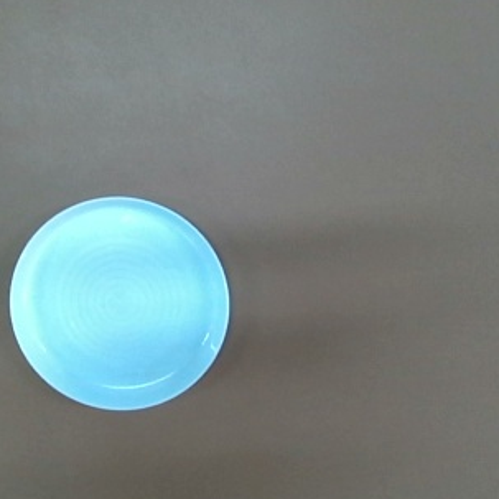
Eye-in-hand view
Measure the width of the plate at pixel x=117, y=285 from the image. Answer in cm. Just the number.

19

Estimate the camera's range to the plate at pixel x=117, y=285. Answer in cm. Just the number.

56

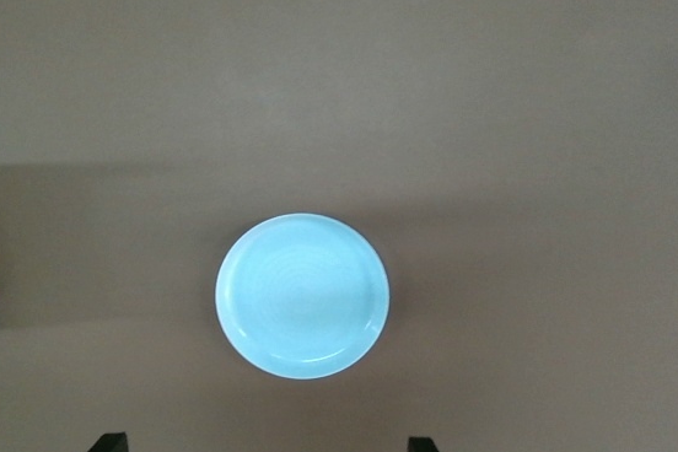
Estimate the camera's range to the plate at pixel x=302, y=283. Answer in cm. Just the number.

53

